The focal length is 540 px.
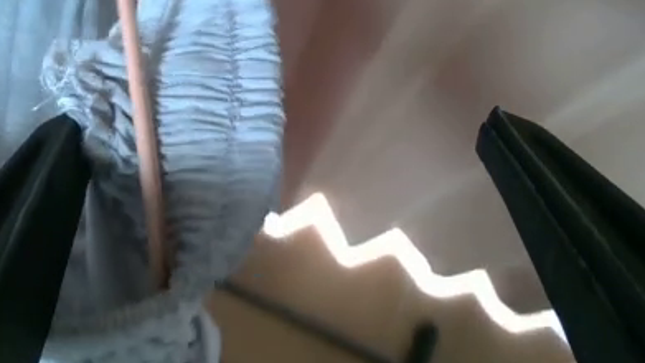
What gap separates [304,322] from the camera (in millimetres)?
1109

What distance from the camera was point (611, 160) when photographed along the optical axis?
61.9 cm

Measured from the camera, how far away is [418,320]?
3.874 feet

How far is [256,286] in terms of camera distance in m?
1.083

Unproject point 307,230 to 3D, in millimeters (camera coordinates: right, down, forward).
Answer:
(-34, 101, 1124)

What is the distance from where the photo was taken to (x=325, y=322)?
3.685 ft

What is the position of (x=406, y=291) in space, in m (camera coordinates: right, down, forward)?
(0.171, 0.228, 1.161)

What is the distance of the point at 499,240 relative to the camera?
0.929 m

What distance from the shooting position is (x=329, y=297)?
3.662ft

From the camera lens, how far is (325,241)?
1.131 metres

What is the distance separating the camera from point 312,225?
3.670 feet

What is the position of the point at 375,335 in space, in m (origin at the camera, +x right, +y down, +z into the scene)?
(0.105, 0.319, 1.146)
